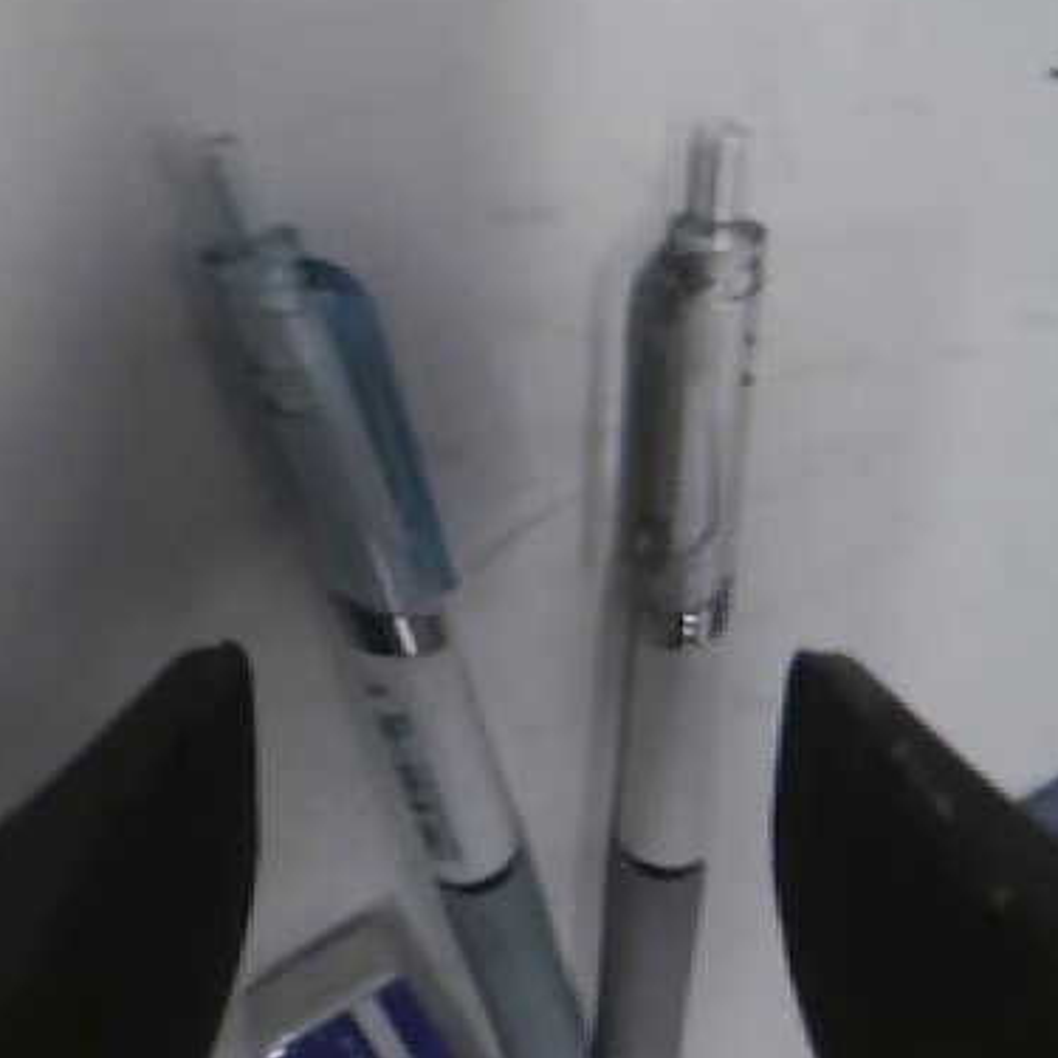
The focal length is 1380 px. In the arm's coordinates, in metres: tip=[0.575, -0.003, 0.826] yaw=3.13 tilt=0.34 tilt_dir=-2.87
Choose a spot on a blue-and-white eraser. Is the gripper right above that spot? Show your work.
Blue-and-white eraser: at (351, 1031)
Going straight down, the gripper lands at: (396, 598)
Gap right in the picture ≈ -0.006 m
Gap up in the picture ≈ -0.055 m
Picture right, in the arm's axes = (cos(yaw), sin(yaw)) = (cos(3.13), sin(3.13)) = (-1.000, 0.012)
Picture up, in the arm's axes = (-sin(yaw), cos(yaw)) = (-0.012, -1.000)
Move = gap right × picture right + gap up × picture up = -0.006 × (-1.000, 0.012) + (-0.055) × (-0.012, -1.000) = (0.007, 0.055) m
Goal = tip + move = (0.575, -0.003) + (0.007, 0.055) = (0.582, 0.052) m
Length of the move = √(0.007² + 0.055²) = 0.055 m
Lined up (within 0.02 m)? 0.055 ≥ 0.02, so no
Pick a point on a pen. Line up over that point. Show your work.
Pen: at (695, 303)
Going straight down, the gripper lands at: (396, 598)
Gap right in the picture ≈ 0.037 m
Gap up in the picture ≈ 0.031 m
Picture right, in the arm's axes = (cos(yaw), sin(yaw)) = (cos(3.13), sin(3.13)) = (-1.000, 0.012)
Picture up, in the arm's axes = (-sin(yaw), cos(yaw)) = (-0.012, -1.000)
Move = gap right × picture right + gap up × picture up = 0.037 × (-1.000, 0.012) + 0.031 × (-0.012, -1.000) = (-0.037, -0.031) m
Goal = tip + move = (0.575, -0.003) + (-0.037, -0.031) = (0.538, -0.034) m
Length of the move = √((-0.037)² + (-0.031)²) = 0.048 m
Already lined up (within 0.02 m)? 0.048 ≥ 0.02, so no
